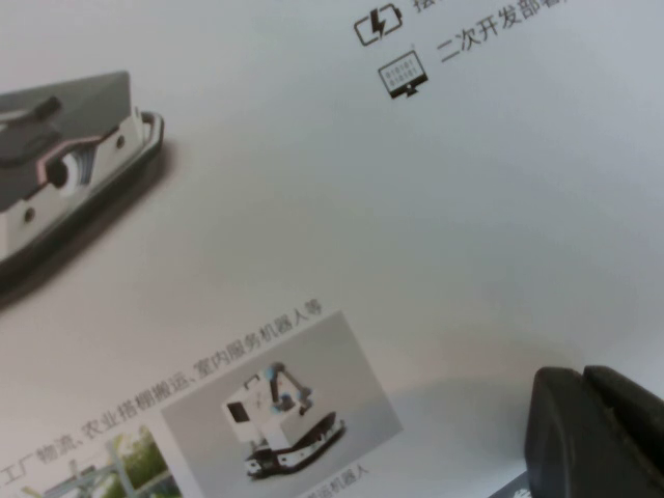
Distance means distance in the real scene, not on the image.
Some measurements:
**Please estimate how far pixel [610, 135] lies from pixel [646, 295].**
Around 3.3 centimetres.

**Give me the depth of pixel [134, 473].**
Around 11.5 centimetres.

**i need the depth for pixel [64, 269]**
Around 11.6 centimetres.

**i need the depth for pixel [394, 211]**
Around 12.3 centimetres.

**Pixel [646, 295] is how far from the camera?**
Around 12.8 centimetres.

